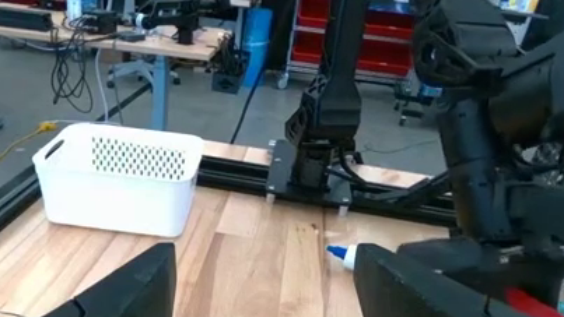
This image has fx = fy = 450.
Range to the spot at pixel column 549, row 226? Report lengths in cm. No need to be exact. Around 34 centimeters
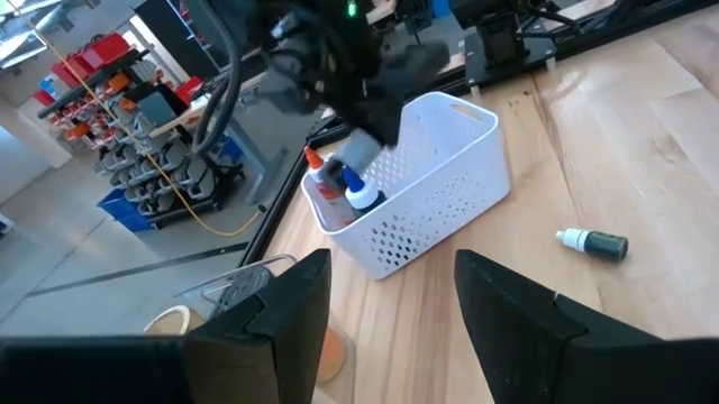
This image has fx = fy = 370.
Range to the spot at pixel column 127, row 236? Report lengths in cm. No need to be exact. Around 349 centimeters
